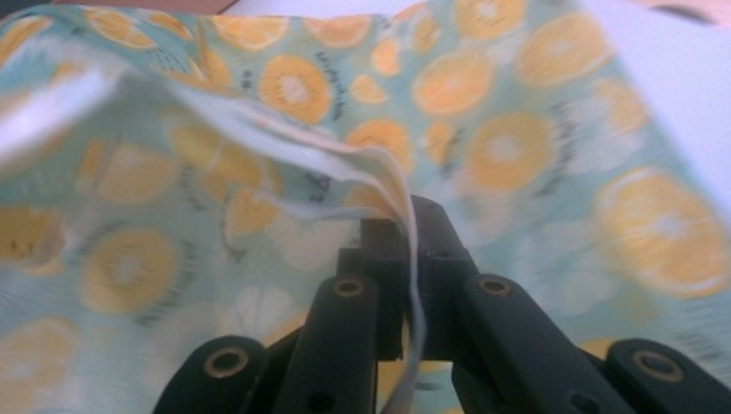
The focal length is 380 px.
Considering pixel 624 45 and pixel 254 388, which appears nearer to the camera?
pixel 254 388

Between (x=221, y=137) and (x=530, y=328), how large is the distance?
12.7cm

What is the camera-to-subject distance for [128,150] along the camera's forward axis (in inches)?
6.01

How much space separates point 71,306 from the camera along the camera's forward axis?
130 mm

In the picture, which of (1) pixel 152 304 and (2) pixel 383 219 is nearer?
(2) pixel 383 219

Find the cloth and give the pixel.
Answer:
(328,156)

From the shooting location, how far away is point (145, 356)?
0.12m

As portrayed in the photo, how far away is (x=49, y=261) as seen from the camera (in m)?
0.14

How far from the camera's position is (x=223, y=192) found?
14.4 centimetres

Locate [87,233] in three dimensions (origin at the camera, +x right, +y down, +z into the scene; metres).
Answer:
(-0.106, 0.010, 0.142)

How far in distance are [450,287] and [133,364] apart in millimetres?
104

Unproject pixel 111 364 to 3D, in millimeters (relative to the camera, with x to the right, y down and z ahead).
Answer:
(-81, 50, 118)

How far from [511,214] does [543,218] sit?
1.4 cm

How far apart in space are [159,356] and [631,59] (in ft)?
0.92

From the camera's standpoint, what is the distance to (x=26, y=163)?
5.91 inches

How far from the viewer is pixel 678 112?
0.655 feet

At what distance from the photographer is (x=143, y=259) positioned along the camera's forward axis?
136 mm

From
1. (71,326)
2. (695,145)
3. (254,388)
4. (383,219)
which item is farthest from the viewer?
(695,145)
